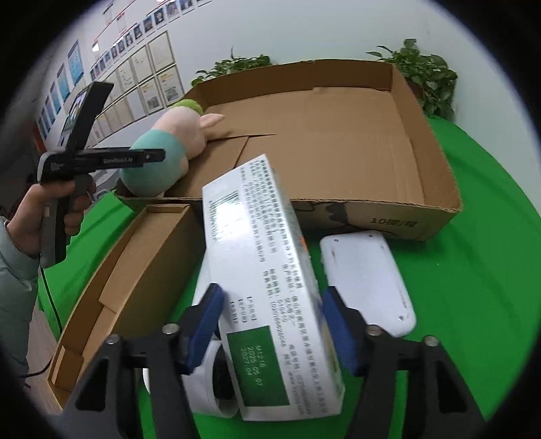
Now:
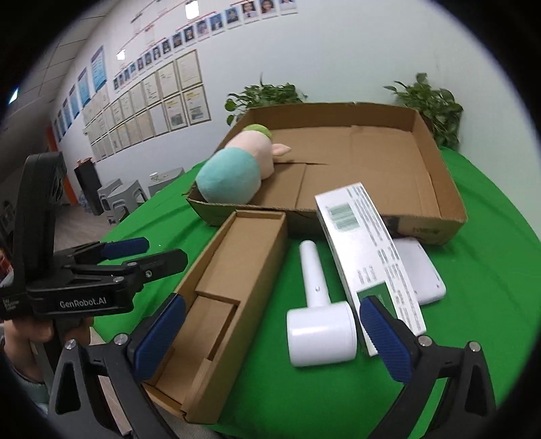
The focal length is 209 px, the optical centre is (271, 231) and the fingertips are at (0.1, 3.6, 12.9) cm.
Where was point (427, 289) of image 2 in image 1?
[385, 323]
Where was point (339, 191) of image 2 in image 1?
[231, 174]
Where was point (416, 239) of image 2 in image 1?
[379, 233]
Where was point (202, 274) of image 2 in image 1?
[106, 280]
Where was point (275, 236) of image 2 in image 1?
[168, 236]
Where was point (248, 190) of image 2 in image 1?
[168, 176]
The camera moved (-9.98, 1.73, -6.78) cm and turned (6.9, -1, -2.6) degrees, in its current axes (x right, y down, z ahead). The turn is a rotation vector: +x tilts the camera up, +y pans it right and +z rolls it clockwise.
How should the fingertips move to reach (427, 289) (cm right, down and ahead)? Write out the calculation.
Match in image 1: (385, 323)
Lens distortion: noticeable, but triangulation still works here
Corrected for the turn = (385, 323) rotated by (-6.9, 1, 2.6) degrees = (392, 362)
Disparity in y = 362 - 289 = 73 px
Pixels from centre = 362 - 231 = 131 px
Depth = (focal length * move down - pixels from centre * move ahead) / disparity = (209 * 1.73 - 131 * (-6.78)) / 73 = (361.57 - (-888.18)) / 73 = 1249.75 / 73 = 17.1 cm
Right of the camera: about 16.7 cm
Down from the camera: about 6.2 cm
Offset = (right, down, depth) - fingertips = (16.7, 6.2, 17.1) - (0.1, 3.6, 12.9) = (16.6, 2.6, 4.2) cm
Between the fingers? no
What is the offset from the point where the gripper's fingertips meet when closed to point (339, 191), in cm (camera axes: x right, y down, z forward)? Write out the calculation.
Match in image 1: (231, 174)
Lens distortion: small
Corrected for the turn = (231, 174) rotated by (-6.9, 1, 2.6) degrees = (238, 199)
Disparity in x = 238 - 339 = -101 px
Pixels from centre = 238 - 271 = -33 px
Depth = (focal length * move right - pixels from centre * move ahead) / disparity = (209 * (-9.98) - (-33) * (-6.78)) / (-101) = (-2085.82 - 223.74) / (-101) = -2309.56 / (-101) = 22.9 cm
Right of the camera: about 7.9 cm
Down from the camera: about -4.7 cm
Offset = (right, down, depth) - fingertips = (7.9, -4.7, 22.9) - (0.1, 3.6, 12.9) = (7.8, -8.3, 10.0) cm
Between the fingers? no
